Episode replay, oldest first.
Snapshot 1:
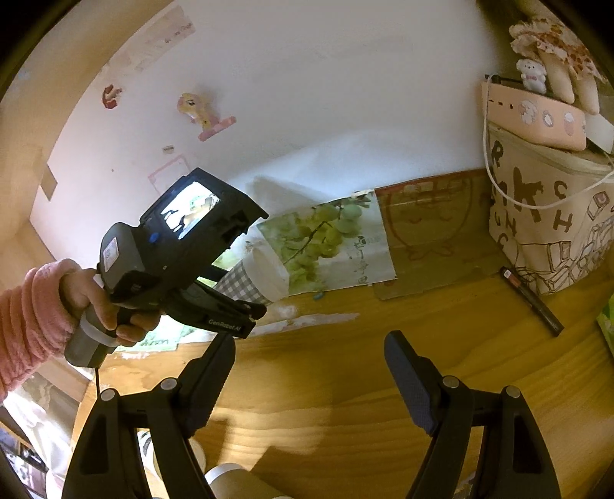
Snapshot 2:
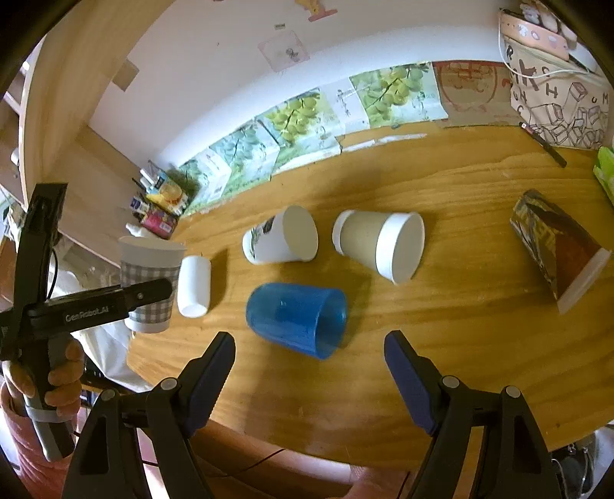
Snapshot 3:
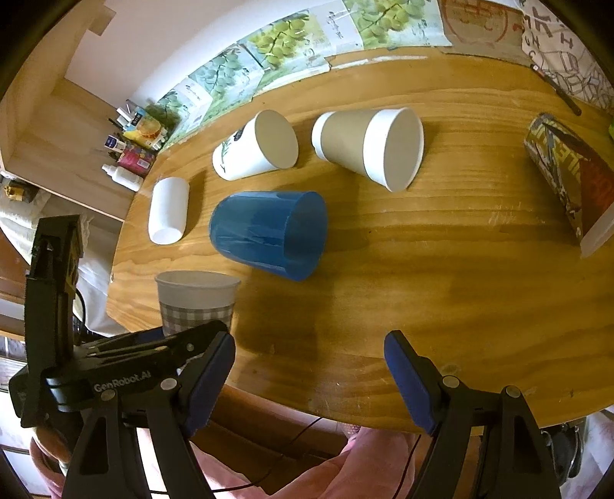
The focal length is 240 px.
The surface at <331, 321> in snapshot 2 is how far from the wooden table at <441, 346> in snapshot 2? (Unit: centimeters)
11.6
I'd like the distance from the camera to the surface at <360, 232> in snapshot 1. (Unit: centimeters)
30.3
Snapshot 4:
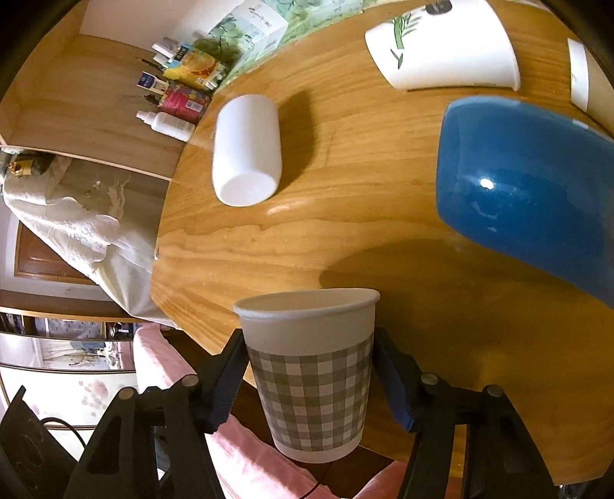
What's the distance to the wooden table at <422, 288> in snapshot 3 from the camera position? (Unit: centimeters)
16.7
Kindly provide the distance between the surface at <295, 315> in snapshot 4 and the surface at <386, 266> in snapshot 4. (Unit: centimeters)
7.1
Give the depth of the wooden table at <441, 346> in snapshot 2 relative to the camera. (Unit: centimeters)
19.5
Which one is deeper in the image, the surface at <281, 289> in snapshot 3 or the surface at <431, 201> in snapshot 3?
surface at <281, 289> in snapshot 3
